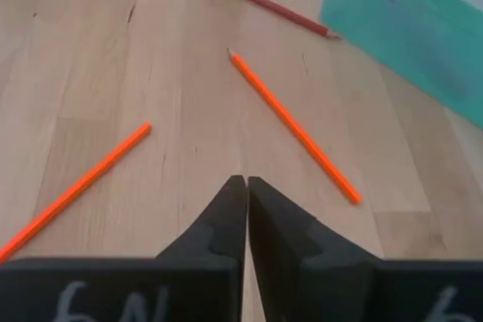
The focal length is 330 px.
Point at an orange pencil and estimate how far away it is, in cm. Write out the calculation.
Position in the image: (273, 101)
Opposite edges: (229, 50), (359, 203)
Apparent span = sqrt((359 - 229)^2 + (203 - 50)^2) = 201 px
Real span ≈ 17.1 cm
Depth = focal length * real span / apparent span = 330 * 17.1 / 201 = 28.1 cm
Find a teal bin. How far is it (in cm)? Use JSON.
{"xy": [453, 39], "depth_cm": 25.7}
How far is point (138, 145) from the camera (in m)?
0.245
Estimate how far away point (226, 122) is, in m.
0.263
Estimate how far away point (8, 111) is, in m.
0.250
